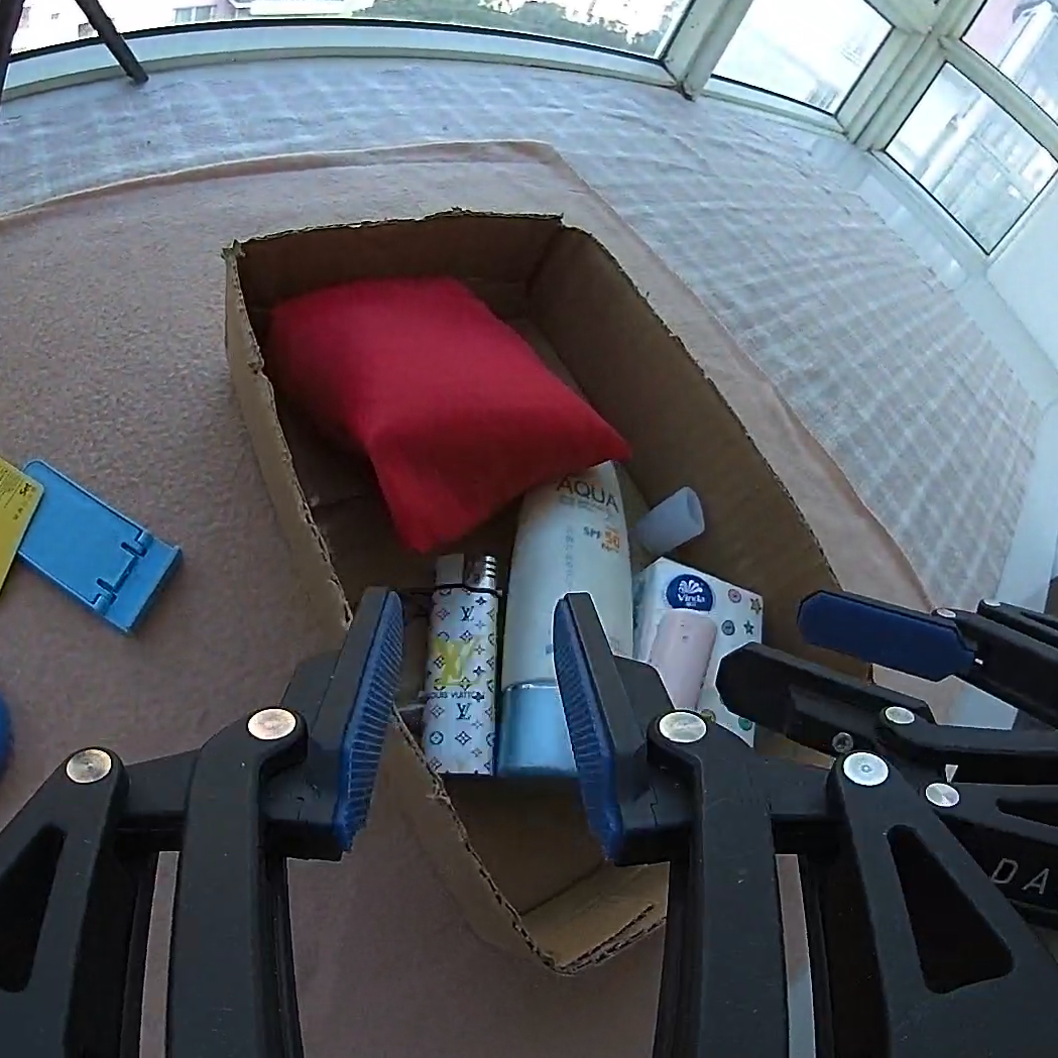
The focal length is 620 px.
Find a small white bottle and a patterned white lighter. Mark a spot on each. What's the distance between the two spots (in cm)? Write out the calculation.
Small white bottle: pixel (572, 545), depth ≈ 21.9 cm
Patterned white lighter: pixel (460, 681), depth ≈ 19.0 cm
Difference across the image ≈ 5.6 cm
Depth difference = 21.9 - 19.0 = 2.9 cm
Distance = √(difference across the image² + depth difference²) = √(5.6² + 2.9²) = 6.3 cm
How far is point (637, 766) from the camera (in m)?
0.072
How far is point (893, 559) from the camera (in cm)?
32.6
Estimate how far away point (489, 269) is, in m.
0.291
